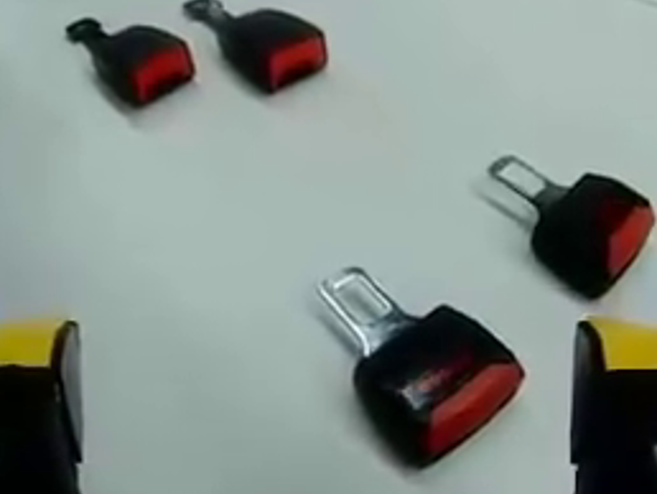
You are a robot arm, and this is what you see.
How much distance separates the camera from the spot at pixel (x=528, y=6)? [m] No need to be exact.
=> 0.42 metres.
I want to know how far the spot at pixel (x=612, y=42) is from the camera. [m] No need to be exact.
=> 0.38 metres.
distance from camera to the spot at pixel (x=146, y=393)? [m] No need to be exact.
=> 0.21 metres.
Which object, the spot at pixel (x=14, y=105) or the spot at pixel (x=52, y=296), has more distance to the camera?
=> The spot at pixel (x=14, y=105).
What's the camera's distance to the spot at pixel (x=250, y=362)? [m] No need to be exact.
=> 0.22 metres.
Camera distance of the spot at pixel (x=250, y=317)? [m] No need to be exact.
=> 0.24 metres.
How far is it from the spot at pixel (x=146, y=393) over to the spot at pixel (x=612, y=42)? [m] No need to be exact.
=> 0.42 metres.
